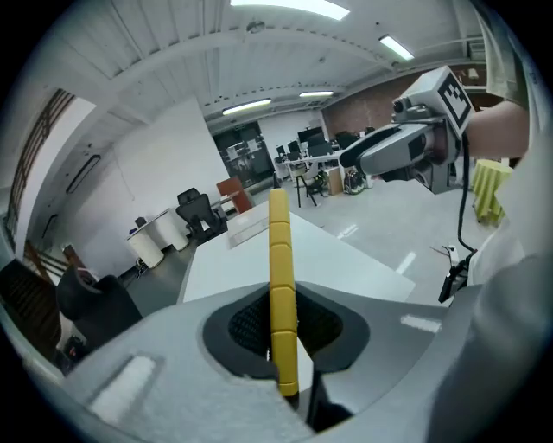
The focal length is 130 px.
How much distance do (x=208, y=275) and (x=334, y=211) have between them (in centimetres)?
196.7

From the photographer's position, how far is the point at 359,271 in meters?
0.279

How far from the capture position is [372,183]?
2.157 metres

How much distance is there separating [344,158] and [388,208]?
6.719 feet

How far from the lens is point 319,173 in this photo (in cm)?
286.0

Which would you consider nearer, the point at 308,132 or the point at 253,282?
the point at 253,282

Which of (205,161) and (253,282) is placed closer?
(253,282)

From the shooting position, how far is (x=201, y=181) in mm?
2256

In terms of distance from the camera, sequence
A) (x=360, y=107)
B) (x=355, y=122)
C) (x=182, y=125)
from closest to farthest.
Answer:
1. (x=182, y=125)
2. (x=360, y=107)
3. (x=355, y=122)

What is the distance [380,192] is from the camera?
1.956 metres

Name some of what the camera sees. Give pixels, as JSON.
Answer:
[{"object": "yellow utility knife", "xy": [282, 286]}]

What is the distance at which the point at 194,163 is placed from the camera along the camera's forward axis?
6.919 ft

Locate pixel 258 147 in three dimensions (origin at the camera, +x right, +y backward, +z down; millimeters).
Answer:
(-746, -4466, -2582)

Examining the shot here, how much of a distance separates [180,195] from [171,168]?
0.957m

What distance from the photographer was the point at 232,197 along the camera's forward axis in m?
2.446

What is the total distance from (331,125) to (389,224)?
17.672 ft

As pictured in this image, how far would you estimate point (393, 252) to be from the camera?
1039mm

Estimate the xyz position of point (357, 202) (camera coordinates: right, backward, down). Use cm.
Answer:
(131.5, -198.7, -25.2)
